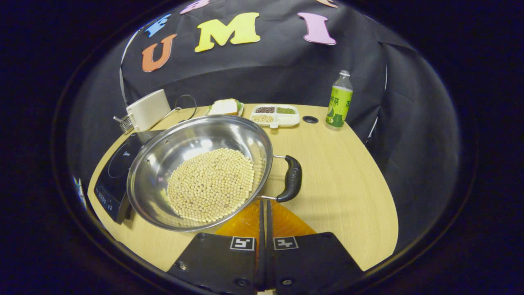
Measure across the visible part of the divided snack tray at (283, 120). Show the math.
Actual size ≈ 16.0 cm
Edge pixels: (250, 116), (299, 116)
Size in the image = 299 - 250 = 49 px
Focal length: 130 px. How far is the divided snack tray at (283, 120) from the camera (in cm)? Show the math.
Depth = focal length · actual size / size in the image = 130 · 16.0 / 49 = 42.4 cm
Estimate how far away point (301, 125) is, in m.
0.382
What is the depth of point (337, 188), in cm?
20.5
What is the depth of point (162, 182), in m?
0.203
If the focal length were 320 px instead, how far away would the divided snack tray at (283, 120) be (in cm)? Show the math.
Depth = focal length · actual size / size in the image = 320 · 16.0 / 49 = 104.5 cm
